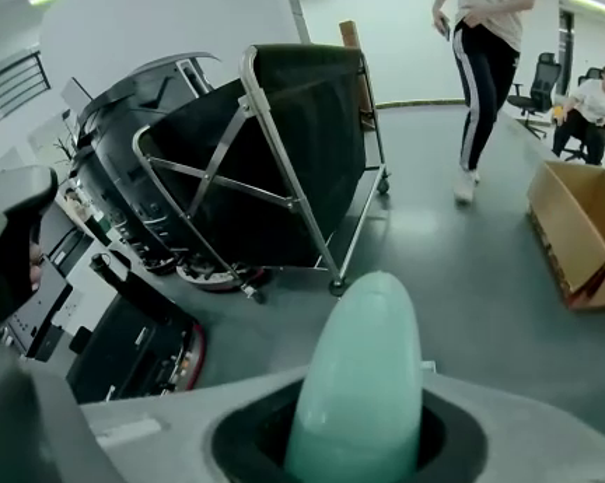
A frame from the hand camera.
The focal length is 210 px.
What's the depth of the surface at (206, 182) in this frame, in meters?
0.556 metres

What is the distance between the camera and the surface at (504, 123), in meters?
1.590 metres

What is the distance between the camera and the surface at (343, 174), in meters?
0.755 metres

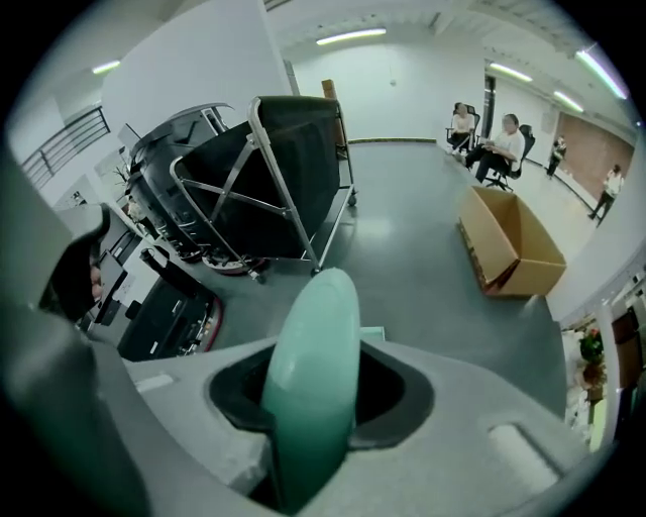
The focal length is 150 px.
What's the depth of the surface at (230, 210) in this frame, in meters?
0.533 metres

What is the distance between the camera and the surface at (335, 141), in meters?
0.757 metres

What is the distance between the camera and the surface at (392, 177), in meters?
1.514 metres

